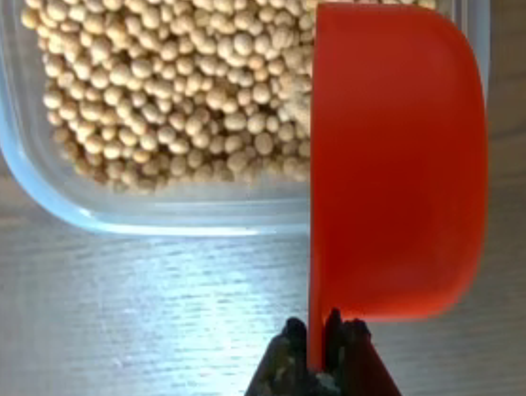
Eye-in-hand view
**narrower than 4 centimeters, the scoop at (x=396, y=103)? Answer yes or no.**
Yes.

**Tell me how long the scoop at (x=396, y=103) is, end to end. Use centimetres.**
Approx. 5.4 centimeters.

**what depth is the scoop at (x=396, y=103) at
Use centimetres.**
Approx. 9.8 centimeters.

